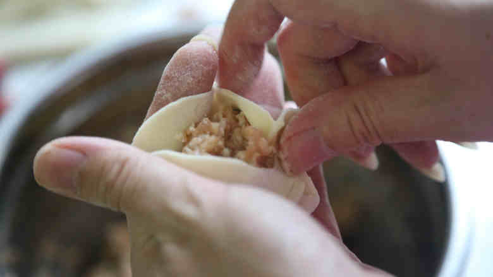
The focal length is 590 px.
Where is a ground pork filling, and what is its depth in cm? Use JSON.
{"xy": [229, 138], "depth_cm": 23.1}
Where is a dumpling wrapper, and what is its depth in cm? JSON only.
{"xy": [222, 166], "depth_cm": 21.3}
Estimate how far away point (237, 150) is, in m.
0.23
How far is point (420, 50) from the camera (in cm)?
20.7
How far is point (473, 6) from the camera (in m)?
0.20
